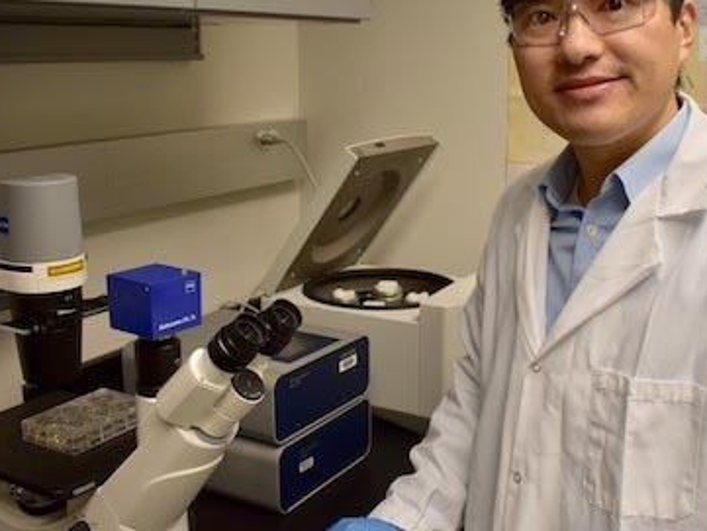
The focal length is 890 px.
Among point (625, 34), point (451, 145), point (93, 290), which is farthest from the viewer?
point (451, 145)

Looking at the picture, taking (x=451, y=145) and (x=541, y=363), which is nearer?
(x=541, y=363)

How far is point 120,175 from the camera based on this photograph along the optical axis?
1.62m

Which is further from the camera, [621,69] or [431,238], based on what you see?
[431,238]

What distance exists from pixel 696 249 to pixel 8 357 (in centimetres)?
88

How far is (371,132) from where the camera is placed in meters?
2.10

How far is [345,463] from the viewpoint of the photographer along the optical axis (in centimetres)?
146

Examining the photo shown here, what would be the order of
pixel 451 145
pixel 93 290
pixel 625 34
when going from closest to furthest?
pixel 625 34
pixel 93 290
pixel 451 145

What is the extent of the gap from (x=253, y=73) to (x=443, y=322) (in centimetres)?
83

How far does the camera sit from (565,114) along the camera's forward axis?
105 cm

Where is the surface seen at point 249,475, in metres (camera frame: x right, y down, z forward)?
(-0.15, 0.31, 1.33)

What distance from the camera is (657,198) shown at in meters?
1.06

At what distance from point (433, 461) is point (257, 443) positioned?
0.85 feet

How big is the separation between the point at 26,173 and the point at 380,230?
0.83 m

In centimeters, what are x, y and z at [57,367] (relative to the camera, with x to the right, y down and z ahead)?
(-38, 13, 118)

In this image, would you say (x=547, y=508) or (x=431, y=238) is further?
(x=431, y=238)

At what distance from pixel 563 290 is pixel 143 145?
0.87 metres

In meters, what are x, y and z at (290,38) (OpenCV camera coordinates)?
(-0.15, -0.55, 2.13)

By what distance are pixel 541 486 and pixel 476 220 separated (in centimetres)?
100

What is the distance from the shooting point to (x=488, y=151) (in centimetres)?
196

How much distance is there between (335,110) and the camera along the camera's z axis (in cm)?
213

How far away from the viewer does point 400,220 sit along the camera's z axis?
6.88 ft

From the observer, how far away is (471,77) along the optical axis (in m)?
1.95
